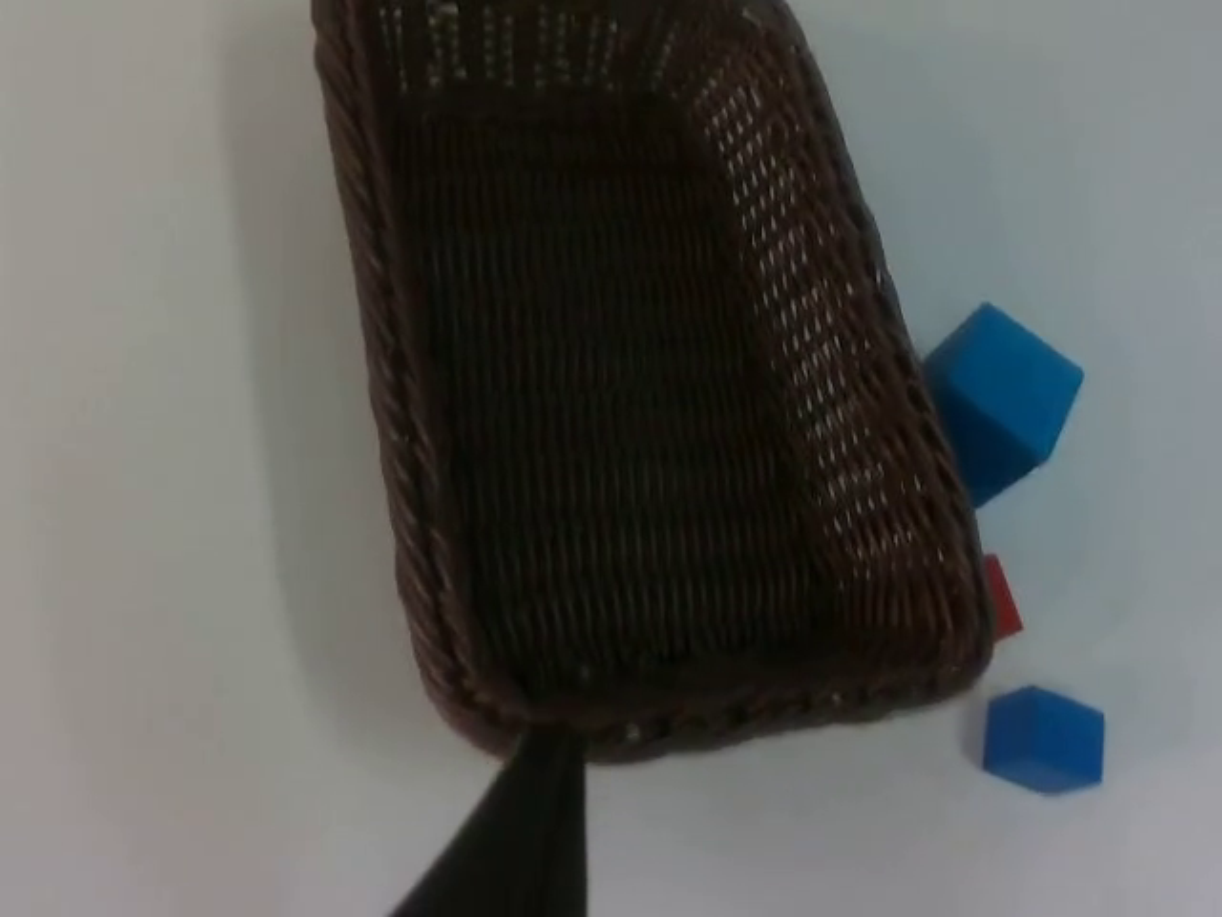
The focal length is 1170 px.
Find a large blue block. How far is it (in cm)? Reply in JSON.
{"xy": [1003, 390], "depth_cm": 44.8}
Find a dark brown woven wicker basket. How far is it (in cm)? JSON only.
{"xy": [680, 514], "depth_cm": 42.5}
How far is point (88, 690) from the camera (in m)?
0.35
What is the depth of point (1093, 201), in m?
0.59
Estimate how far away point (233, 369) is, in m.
0.41
